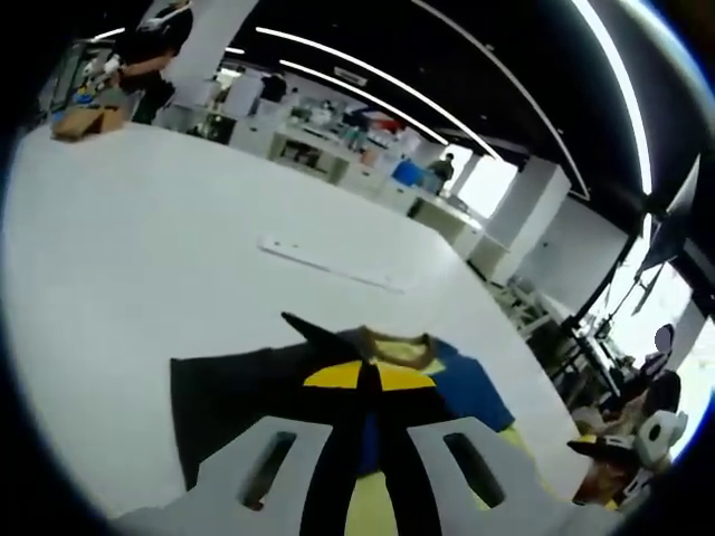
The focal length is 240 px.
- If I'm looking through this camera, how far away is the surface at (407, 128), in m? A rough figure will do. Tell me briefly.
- 5.4 m, roughly.
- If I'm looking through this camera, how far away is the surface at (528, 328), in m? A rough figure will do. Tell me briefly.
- 1.7 m, roughly.
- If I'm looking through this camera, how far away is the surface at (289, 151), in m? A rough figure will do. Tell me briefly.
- 4.1 m, roughly.
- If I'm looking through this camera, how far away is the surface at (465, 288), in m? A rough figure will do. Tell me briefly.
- 0.7 m, roughly.
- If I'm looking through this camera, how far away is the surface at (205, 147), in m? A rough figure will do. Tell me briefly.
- 0.7 m, roughly.
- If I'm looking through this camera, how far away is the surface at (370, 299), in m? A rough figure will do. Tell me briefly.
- 0.4 m, roughly.
